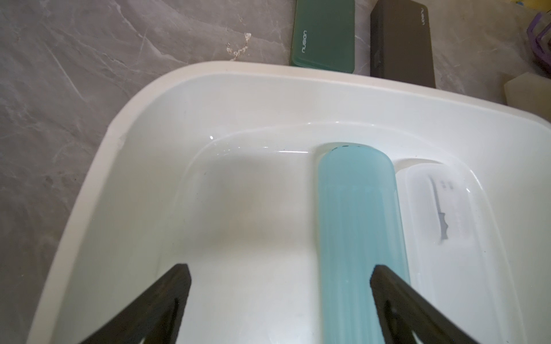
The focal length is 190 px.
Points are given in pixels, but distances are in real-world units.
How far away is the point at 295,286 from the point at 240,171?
10.5 centimetres

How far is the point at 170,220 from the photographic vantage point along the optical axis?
0.153m

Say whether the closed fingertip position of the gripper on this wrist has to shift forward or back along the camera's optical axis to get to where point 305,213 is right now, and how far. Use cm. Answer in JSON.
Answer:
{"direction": "forward", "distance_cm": 8.7}

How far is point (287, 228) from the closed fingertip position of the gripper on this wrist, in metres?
0.081

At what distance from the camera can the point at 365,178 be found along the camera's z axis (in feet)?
0.589

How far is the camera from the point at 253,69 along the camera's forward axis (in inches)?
4.53

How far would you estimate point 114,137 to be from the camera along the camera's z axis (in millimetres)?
91

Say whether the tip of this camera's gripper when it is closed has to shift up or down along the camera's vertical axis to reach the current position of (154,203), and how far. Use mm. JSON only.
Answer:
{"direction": "up", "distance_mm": 27}

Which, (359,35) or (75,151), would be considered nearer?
(75,151)

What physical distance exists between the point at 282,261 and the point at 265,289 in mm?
25

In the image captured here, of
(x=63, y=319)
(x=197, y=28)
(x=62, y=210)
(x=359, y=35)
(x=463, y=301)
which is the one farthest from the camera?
(x=359, y=35)

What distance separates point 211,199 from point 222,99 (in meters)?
0.084

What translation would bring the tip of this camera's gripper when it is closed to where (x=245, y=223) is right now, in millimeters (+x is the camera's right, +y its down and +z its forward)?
(-28, -4, 74)

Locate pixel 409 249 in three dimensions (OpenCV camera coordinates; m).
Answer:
(0.125, 0.073, 0.182)

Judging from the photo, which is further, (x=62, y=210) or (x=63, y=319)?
(x=62, y=210)

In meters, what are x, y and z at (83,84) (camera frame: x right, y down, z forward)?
(-0.174, -0.068, 0.171)

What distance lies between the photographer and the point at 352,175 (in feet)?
0.586

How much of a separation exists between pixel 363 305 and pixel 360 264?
0.093ft

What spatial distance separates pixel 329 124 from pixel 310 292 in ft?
0.446

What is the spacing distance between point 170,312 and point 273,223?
0.330ft

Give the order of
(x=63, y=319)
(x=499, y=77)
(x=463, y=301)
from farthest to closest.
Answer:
(x=499, y=77) → (x=463, y=301) → (x=63, y=319)

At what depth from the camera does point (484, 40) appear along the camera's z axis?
0.308 metres

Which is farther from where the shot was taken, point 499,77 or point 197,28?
point 499,77

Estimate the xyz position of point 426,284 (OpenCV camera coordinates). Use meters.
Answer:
(0.134, 0.100, 0.173)

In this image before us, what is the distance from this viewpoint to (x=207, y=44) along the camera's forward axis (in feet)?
0.679

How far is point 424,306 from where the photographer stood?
0.222ft

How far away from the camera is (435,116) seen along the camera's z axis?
0.156m
